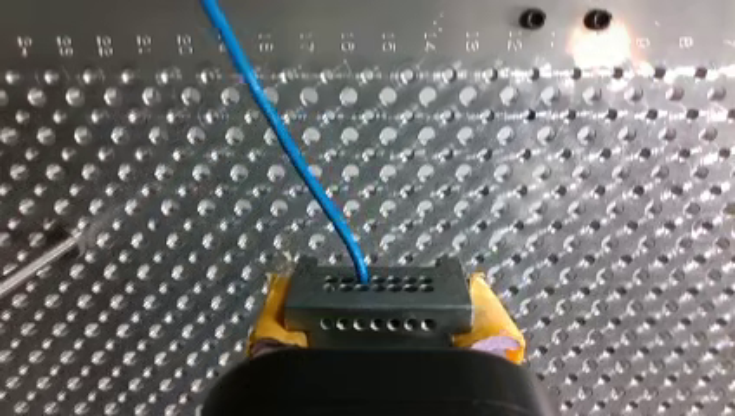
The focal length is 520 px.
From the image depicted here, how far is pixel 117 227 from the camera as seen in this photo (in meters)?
0.294

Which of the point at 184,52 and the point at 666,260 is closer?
the point at 184,52

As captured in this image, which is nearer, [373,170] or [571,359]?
[373,170]

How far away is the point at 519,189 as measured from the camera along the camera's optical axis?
277mm

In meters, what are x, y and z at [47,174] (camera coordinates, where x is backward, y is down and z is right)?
(-0.283, -0.026, -0.174)

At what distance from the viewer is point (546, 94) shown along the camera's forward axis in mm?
259

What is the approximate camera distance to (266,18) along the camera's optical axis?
250mm

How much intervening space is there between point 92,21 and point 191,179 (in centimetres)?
8.8

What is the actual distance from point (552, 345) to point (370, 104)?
17.8 centimetres

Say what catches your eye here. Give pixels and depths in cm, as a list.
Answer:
- black connector (377, 300): 11.5 cm

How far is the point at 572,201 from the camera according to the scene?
279 mm

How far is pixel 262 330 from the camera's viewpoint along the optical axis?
11.5 centimetres

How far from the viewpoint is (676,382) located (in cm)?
31.8

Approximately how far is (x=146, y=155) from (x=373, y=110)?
0.122 meters

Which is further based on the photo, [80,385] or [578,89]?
[80,385]

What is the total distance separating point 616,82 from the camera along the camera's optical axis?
0.838ft

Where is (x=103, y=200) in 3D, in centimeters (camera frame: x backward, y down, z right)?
(-28.8, -1.2, -14.7)

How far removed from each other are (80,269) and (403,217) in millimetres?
191
